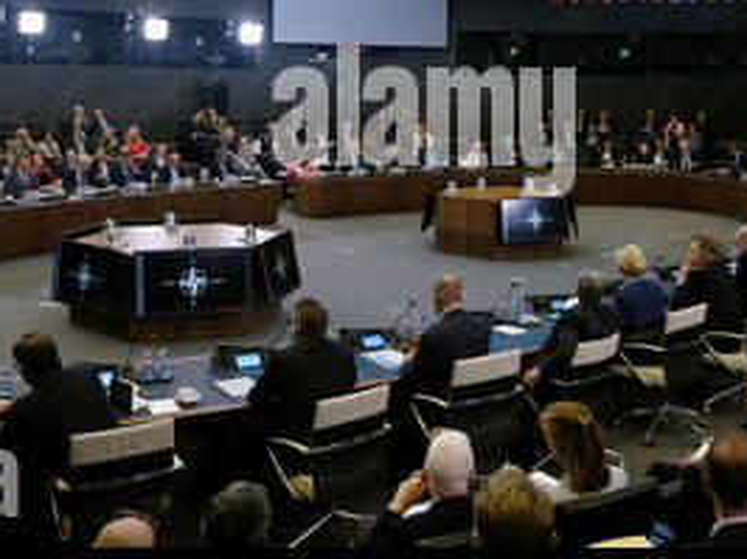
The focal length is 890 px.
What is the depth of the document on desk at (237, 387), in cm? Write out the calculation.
Endpoints: (213, 384), (255, 384)
True size ~ 21.3 cm
Size in pixels = 255 - 213 = 42 px
Depth = focal length * true size / size in pixels = 890 * 21.3 / 42 = 451.4 cm
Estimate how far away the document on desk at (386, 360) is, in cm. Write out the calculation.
Endpoints: (361, 354), (405, 363)
True size ~ 25.2 cm
Size in pixels = sqrt((405 - 361)**2 + (363 - 354)**2) = 45 px
Depth = focal length * true size / size in pixels = 890 * 25.2 / 45 = 498.4 cm
